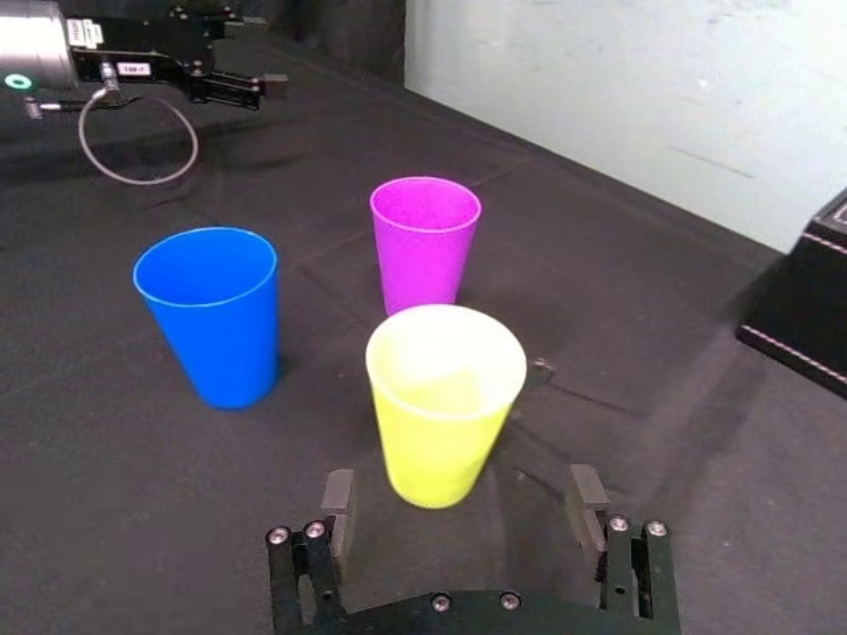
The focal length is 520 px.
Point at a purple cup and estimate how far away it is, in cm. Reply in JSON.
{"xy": [424, 244], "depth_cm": 28.1}
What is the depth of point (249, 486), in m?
0.247
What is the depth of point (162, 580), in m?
0.212
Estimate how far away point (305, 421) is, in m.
0.278
